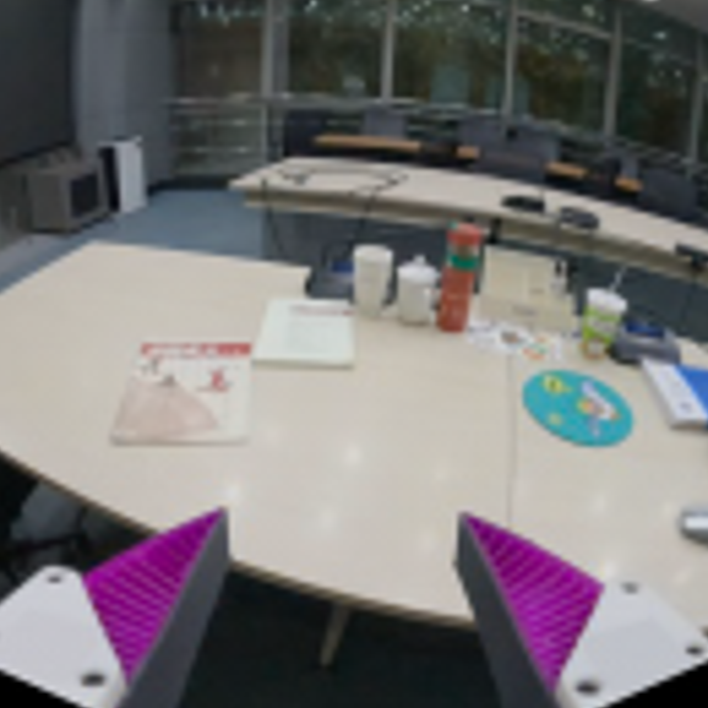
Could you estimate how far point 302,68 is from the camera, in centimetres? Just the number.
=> 470.7
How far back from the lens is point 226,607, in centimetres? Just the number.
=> 116.7
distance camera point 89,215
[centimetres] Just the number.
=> 382.5
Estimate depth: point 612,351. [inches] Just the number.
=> 37.2
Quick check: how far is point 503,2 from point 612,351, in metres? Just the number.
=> 5.030
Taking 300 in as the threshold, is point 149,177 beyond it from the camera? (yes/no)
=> No.
